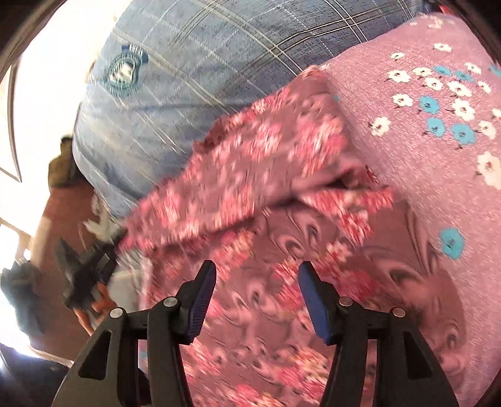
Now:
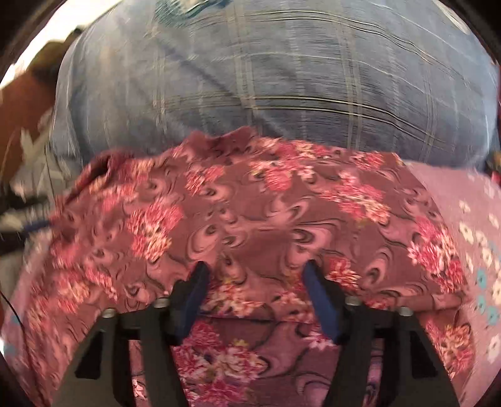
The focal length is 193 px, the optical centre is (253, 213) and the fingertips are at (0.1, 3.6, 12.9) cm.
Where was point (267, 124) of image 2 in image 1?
[234, 104]
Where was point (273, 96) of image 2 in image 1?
[223, 87]
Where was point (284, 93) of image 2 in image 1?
[227, 79]
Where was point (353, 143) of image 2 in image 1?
[298, 71]
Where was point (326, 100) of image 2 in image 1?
[254, 62]
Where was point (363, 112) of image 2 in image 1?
[283, 48]
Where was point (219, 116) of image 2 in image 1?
[205, 120]
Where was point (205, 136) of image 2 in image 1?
[197, 142]
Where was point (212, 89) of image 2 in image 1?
[188, 110]
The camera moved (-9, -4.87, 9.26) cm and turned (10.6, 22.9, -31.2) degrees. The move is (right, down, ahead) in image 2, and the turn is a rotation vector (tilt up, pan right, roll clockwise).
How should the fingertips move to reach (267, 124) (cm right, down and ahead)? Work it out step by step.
In image 1: (234, 104)
Lens distortion: too large to triangulate
Depth by eye ≈ 26.2 cm
Right of the camera ≈ 2.1 cm
Down from the camera ≈ -13.2 cm
Offset = (right, down, depth) − fingertips = (2.1, -13.2, 26.2) − (0.1, 3.6, 12.9) = (2.0, -16.8, 13.3) cm
Is that point where the fingertips would close? no
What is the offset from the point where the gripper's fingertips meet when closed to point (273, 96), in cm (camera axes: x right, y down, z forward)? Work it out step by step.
In image 1: (223, 87)
Lens distortion: too large to triangulate
Depth by eye ≈ 24.2 cm
Right of the camera ≈ 3.0 cm
Down from the camera ≈ -17.0 cm
Offset = (right, down, depth) − fingertips = (3.0, -17.0, 24.2) − (0.1, 3.6, 12.9) = (2.9, -20.6, 11.3) cm
Is that point where the fingertips would close? no
